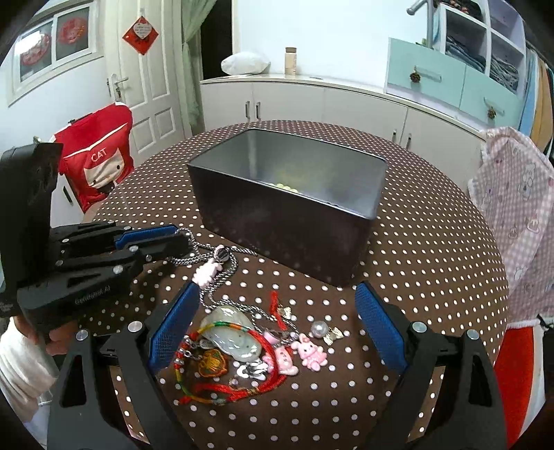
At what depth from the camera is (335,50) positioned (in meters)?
0.95

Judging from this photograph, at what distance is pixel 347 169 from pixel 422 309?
0.13m

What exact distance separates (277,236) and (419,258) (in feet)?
0.45

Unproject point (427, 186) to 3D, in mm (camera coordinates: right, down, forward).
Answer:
(225, -59, 258)

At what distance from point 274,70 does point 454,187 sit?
1453 mm

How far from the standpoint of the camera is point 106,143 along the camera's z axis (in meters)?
0.66

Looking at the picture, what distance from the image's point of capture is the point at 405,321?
71 mm

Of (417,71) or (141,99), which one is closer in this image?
(417,71)

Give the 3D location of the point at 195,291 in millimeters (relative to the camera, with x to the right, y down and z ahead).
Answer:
(-42, 35, 103)

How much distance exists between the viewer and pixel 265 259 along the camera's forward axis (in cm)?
16.9

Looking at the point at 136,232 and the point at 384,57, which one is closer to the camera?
the point at 136,232

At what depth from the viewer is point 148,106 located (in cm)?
145.3

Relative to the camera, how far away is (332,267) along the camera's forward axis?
0.457 ft

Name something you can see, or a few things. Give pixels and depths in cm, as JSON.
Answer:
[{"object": "tin box", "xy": [287, 208], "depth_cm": 12.6}]

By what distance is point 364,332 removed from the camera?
124 mm

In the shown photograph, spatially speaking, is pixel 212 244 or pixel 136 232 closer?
pixel 136 232

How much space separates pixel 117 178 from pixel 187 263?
0.91 meters

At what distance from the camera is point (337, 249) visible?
0.415 ft
